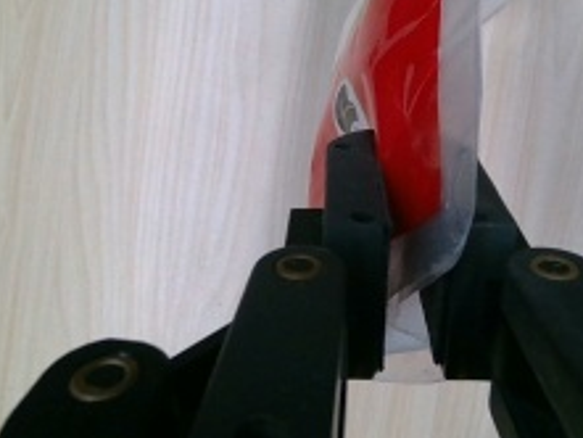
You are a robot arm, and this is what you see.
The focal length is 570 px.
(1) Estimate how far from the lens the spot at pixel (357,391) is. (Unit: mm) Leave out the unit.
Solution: 365
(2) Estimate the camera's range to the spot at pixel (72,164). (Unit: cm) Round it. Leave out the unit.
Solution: 41
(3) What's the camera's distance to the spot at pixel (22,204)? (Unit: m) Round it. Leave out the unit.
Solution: 0.42
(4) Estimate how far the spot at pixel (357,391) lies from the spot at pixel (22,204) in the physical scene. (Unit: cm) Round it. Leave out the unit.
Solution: 26
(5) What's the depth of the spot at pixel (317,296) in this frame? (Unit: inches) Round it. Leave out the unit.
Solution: 3
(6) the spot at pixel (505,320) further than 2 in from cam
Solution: yep
